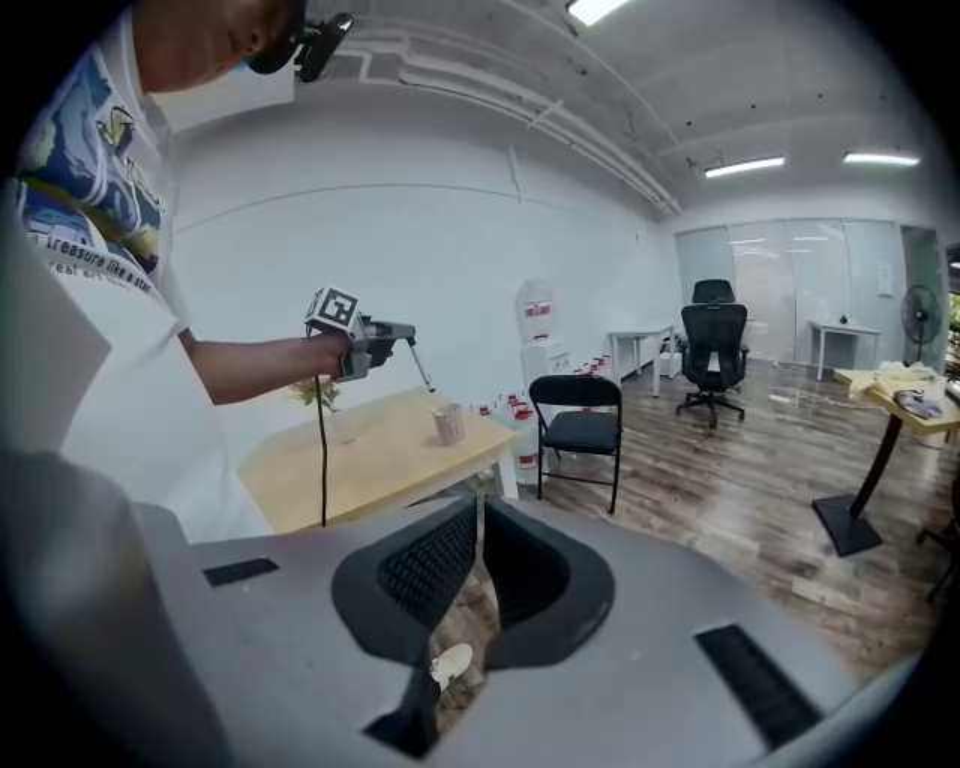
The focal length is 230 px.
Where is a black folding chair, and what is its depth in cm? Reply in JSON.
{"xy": [584, 422], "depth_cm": 129.5}
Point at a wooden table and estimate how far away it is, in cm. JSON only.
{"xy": [375, 456], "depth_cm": 63.1}
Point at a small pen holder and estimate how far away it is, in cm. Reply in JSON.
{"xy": [449, 426], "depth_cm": 61.7}
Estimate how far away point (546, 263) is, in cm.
189.4
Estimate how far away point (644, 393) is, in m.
2.357
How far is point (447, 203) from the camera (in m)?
1.379
